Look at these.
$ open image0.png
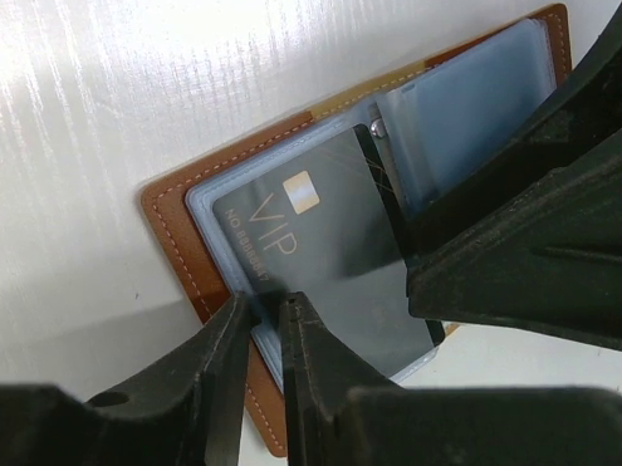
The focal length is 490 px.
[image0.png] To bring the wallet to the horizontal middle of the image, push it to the left.
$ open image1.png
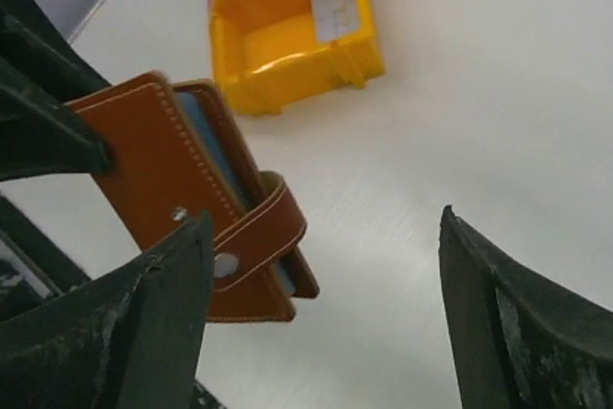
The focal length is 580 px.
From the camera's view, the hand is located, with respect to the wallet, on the right.
